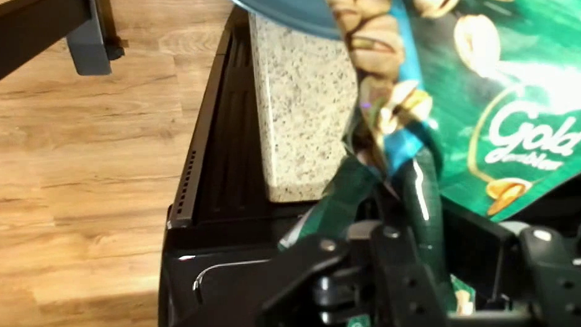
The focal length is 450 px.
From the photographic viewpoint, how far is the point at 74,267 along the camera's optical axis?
1571mm

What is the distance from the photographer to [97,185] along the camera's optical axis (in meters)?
1.430

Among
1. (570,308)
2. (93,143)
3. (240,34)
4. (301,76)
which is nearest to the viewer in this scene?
(570,308)

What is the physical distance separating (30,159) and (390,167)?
1.453 meters

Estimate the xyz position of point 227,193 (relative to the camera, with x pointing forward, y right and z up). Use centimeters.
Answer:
(49.2, -6.6, -3.3)

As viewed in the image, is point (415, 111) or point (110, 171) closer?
point (415, 111)

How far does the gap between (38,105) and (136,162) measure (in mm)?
289

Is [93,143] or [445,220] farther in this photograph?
[93,143]

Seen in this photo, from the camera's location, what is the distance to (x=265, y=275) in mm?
108

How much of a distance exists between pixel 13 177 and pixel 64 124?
0.793ft

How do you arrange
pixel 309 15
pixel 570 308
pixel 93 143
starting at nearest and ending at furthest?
pixel 570 308
pixel 309 15
pixel 93 143

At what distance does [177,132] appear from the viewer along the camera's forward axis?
4.475ft

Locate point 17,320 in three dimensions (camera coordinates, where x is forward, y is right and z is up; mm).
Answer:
(1665, -945, -548)

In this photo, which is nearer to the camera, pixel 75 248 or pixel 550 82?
pixel 550 82

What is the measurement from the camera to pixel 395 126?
141mm

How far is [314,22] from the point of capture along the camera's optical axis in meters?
0.254

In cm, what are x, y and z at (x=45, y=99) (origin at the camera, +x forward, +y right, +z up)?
(129.3, -65.6, 17.1)

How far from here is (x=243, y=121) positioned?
669 mm

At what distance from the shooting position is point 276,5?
25.2 centimetres

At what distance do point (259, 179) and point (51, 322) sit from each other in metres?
1.519

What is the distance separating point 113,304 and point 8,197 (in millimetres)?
506

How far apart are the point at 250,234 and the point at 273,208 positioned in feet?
0.142

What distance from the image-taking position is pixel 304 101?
16.27 inches
